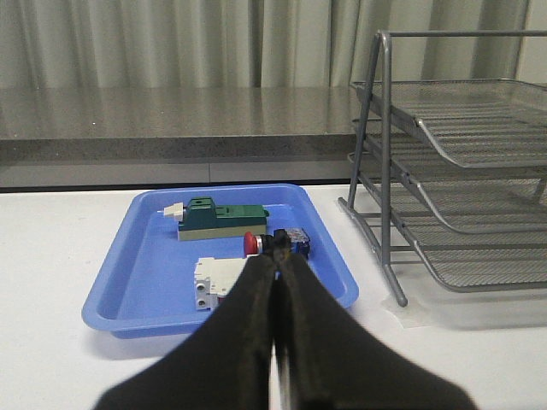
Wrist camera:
**How far does the button near (250, 243) sit from the surface at (49, 199) in cm? Just the number.**
40.9

**Tell me if the button near (250, 243) is beyond 30 centimetres from the camera.**
yes

**Depth to the tray near (137, 274), please. (in cm) Just the number.**
49.1

**How far does the camera sit from the surface at (183, 338) in cm? Just the number.**
38.7

**Measure the straight-line distance from the surface at (429, 85) to the tray near (137, 274). (in cm) Just the number.**
51.2

**Next, the distance between the surface at (432, 207) and the surface at (265, 79). (in cm) Just the number.**
95.4

